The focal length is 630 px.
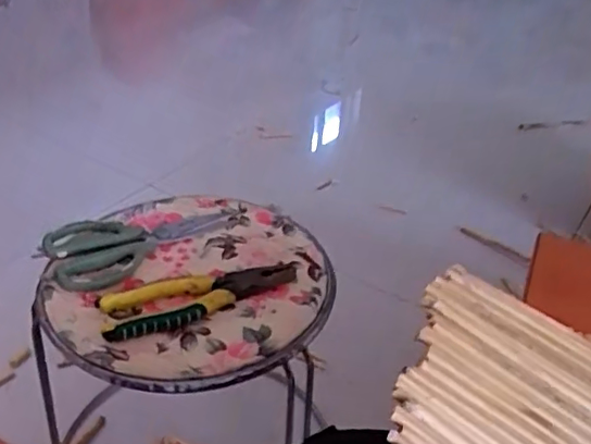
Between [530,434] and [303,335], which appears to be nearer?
[530,434]

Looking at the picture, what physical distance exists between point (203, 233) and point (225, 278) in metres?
0.104

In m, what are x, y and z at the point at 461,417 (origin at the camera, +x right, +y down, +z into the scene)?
(0.094, 0.111, 0.363)

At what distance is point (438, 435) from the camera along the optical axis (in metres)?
0.337

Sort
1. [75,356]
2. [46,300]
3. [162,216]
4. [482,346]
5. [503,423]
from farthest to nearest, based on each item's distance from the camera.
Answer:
[162,216], [46,300], [75,356], [482,346], [503,423]

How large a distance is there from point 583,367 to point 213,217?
42.8 centimetres

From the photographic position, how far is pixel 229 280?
0.620 meters

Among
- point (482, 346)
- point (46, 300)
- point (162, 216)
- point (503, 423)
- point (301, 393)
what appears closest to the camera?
point (503, 423)

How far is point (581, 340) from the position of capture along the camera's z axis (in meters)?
0.489

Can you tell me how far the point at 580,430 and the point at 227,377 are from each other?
0.273 m

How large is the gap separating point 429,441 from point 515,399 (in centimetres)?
9.8

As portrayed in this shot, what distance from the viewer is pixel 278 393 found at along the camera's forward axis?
967 millimetres

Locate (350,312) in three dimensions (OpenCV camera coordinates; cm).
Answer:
(9.6, 15.9, 110.9)

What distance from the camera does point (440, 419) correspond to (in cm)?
34.9

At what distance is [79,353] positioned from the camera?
0.553m

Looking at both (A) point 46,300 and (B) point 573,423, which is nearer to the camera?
(B) point 573,423

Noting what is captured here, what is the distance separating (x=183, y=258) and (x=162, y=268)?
0.079 ft

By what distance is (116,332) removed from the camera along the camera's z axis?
22.14 inches

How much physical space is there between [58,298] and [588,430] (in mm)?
466

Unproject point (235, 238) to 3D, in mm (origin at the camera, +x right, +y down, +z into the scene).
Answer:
(-68, 19, 709)

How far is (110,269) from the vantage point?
64.5cm

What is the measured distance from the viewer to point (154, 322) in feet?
1.878

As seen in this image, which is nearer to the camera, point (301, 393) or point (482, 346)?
point (482, 346)
